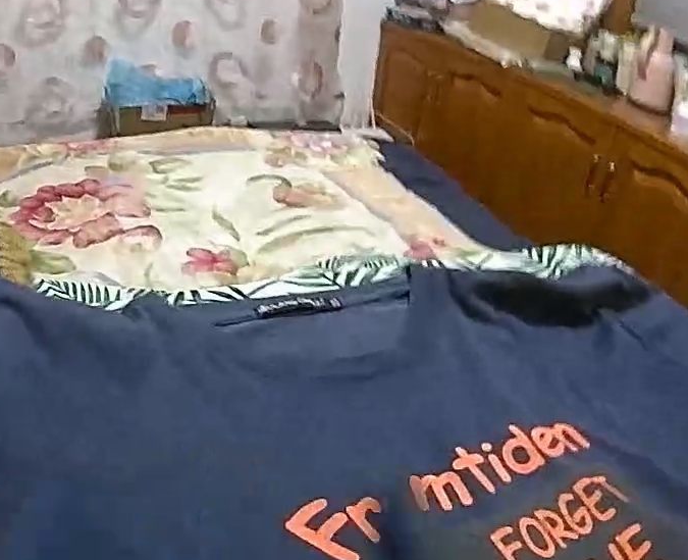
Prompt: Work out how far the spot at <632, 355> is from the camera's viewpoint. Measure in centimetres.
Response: 44cm

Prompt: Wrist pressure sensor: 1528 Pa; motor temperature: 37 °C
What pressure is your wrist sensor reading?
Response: The wrist pressure sensor reads 1528 Pa.

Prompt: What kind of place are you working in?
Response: It looks like a bedroom inside a home.

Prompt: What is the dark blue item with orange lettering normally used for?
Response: Wearing on the upper body

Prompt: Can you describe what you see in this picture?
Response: A dark blue shirt with orange lettering is spread out in front of a floral cover on a bed, with a patterned curtain and a cluttered wooden cabinet behind.

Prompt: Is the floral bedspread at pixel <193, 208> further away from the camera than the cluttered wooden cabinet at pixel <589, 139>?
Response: no

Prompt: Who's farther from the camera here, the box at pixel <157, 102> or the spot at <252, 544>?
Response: the box at pixel <157, 102>

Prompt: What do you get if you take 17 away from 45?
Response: Taking 17 away from 45 leaves 28.

